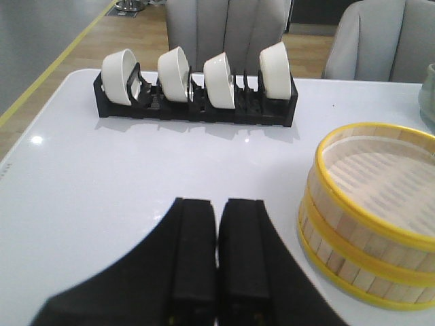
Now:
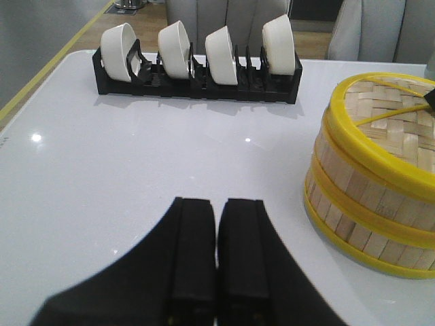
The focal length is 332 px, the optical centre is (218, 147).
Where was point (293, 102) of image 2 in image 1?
[289, 125]
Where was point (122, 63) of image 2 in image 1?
[122, 88]
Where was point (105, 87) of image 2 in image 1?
[106, 110]
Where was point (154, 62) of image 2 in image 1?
[154, 84]
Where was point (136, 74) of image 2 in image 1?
[136, 97]
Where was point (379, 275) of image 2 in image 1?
[367, 308]
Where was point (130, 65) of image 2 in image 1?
[130, 89]
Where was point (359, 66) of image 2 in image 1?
[354, 85]
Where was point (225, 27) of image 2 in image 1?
[223, 54]
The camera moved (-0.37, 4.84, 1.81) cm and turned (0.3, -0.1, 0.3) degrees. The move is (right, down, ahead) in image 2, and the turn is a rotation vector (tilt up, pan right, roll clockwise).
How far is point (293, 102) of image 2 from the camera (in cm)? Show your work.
Same point in image 1: (289, 125)
Lens distortion: small
Corrected for the turn = (289, 125) rotated by (-0.3, 0.1, -0.3) degrees = (289, 126)
Shift in y = 126 - 102 = 24 px
Pixels from centre = 126 - 147 = -21 px
Depth = (focal length * move down - pixels from centre * move ahead) / shift = (332 * 4.84 - (-21) * 1.81) / 24 = (1606.88 - (-38.01)) / 24 = 1644.89 / 24 = 68.5 cm
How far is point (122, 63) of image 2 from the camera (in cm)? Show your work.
Same point in image 1: (122, 88)
Lens distortion: small
Corrected for the turn = (122, 88) rotated by (-0.3, 0.1, -0.3) degrees = (122, 90)
Shift in y = 90 - 63 = 27 px
Pixels from centre = 90 - 147 = -57 px
Depth = (focal length * move down - pixels from centre * move ahead) / shift = (332 * 4.84 - (-57) * 1.81) / 27 = (1606.88 - (-103.17)) / 27 = 1710.05 / 27 = 63.3 cm
